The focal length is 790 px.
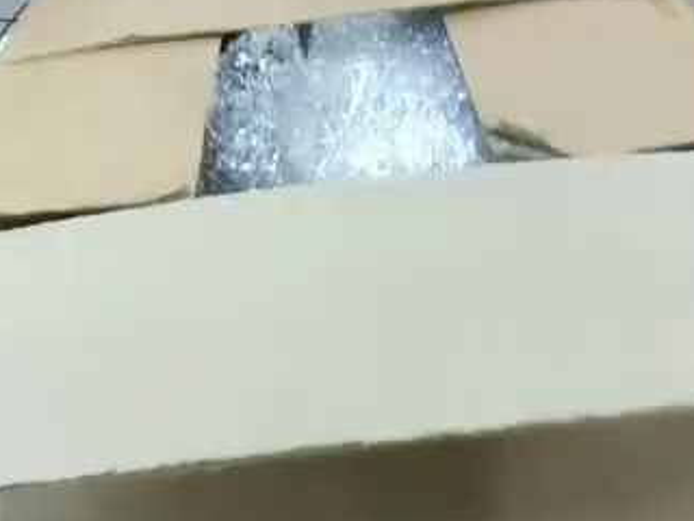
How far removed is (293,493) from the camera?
12.00 inches

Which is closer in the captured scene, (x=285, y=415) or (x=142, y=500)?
(x=285, y=415)

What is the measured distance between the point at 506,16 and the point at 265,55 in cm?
11.4

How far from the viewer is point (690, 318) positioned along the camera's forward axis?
0.203m

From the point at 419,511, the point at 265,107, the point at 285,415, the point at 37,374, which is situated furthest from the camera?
the point at 265,107

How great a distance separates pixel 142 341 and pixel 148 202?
0.264 ft

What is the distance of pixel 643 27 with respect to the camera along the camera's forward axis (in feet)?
1.106

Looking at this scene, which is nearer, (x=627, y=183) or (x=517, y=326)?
(x=517, y=326)

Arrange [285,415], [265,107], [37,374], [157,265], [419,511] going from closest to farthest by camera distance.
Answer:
[285,415] < [37,374] < [157,265] < [419,511] < [265,107]

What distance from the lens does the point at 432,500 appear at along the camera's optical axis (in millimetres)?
297

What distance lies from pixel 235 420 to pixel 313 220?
0.089 meters

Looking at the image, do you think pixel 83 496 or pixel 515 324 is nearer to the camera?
pixel 515 324

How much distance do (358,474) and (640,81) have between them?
203 mm

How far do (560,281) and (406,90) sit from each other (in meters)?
0.147

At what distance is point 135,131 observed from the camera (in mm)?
312

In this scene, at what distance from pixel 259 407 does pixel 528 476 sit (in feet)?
0.503

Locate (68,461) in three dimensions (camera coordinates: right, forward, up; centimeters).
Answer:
(-7.1, 18.4, -5.0)

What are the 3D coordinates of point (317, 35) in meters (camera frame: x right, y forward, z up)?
(-0.014, 0.360, 0.108)

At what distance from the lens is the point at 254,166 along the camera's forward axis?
1.045 ft

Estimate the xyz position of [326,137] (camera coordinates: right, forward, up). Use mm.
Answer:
(-9, 326, 52)

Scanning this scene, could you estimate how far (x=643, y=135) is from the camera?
283 millimetres

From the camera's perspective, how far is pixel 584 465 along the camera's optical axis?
0.301 metres

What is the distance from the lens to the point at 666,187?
25.6cm
